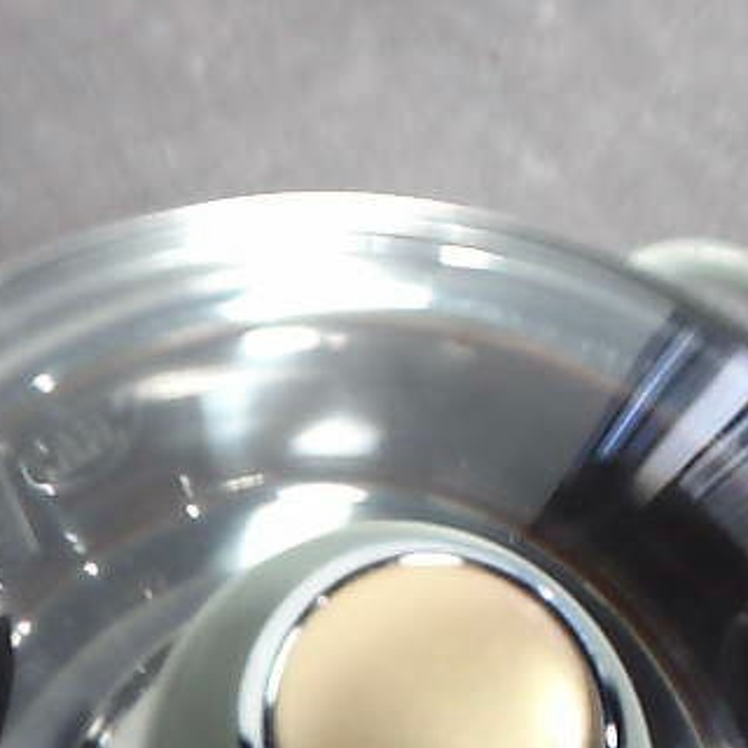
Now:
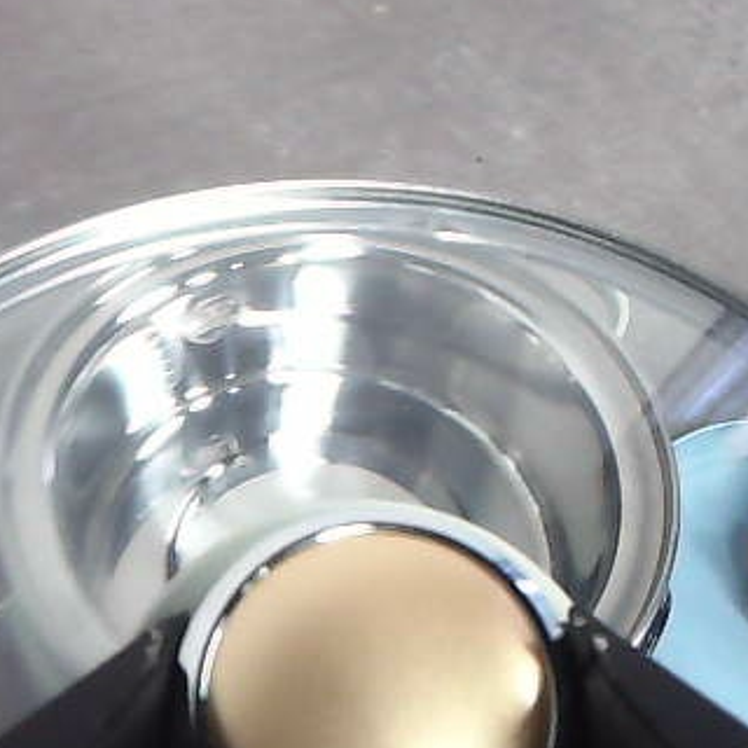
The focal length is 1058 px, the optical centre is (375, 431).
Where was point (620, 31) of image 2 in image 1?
out of view
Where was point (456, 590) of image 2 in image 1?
moved
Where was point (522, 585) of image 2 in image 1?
moved
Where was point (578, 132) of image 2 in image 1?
[632, 0]
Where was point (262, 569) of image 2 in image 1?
moved
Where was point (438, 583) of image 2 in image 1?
moved
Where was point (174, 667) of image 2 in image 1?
on the gripper
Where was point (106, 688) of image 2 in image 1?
on the gripper
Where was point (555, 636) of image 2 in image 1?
on the gripper
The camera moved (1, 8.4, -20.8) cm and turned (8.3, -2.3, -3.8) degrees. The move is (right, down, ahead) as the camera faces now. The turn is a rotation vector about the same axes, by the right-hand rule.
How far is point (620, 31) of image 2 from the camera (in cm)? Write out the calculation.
In image 1: out of view, so can't triangulate
Estimated depth: about 76.5 cm
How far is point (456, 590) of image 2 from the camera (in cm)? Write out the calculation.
In image 1: it moved, so can't triangulate
Estimated depth: about 11.1 cm
